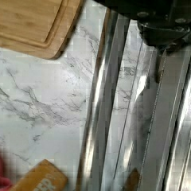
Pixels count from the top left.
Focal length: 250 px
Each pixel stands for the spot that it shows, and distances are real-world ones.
Distance of the point at 109,149 relative to the point at 113,169? 1.3 inches
Depth reading at the point at 75,18? 14.8 inches
Find the depth of the point at 75,75. 15.5 inches
Give an estimate of the distance between the point at 74,45 and the point at 71,53. 0.6 inches
How distant is the point at 75,75 from the point at 75,18? 3.4 inches
